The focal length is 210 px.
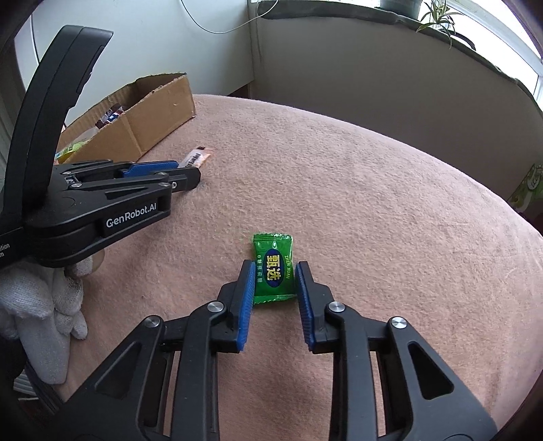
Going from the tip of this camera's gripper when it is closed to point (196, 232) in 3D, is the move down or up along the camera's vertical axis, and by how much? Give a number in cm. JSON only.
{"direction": "up", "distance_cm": 2.4}

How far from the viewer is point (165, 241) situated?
141 mm

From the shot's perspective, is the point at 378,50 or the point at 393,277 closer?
the point at 393,277

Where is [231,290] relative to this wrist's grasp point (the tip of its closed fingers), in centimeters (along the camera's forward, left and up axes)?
(-4.0, 2.0, 0.2)

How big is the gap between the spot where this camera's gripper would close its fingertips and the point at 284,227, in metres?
0.033

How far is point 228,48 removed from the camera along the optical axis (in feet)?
1.566

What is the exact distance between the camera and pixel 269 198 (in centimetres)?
16.0

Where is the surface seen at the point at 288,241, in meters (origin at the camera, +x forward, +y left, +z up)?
(0.131, -0.010, -0.017)

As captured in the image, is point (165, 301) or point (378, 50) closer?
point (165, 301)

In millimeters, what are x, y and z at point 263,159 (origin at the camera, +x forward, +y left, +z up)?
(187, 8, 50)

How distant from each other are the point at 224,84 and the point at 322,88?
31.4 centimetres

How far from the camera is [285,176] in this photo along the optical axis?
0.173 m

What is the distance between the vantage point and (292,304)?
115 millimetres

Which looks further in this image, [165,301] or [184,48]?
[184,48]

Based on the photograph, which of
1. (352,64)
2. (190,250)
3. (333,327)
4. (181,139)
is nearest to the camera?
(333,327)

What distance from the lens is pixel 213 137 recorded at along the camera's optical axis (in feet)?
0.695

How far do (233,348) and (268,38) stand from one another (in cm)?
76.3

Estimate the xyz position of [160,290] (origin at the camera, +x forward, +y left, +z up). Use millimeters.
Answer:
(118, 74, -51)

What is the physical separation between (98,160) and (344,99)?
2.168 ft

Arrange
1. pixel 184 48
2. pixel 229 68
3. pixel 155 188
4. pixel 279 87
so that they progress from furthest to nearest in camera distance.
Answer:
pixel 279 87
pixel 229 68
pixel 184 48
pixel 155 188

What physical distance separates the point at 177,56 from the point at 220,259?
0.506 meters

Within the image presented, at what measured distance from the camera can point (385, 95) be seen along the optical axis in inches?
18.92

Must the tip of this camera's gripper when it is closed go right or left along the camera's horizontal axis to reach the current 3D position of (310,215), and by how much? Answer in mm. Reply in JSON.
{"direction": "right", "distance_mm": 26}

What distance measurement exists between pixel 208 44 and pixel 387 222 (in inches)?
23.65

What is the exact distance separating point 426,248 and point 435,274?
0.023m

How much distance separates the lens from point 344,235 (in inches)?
5.51

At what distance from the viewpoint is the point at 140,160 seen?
7.98 inches
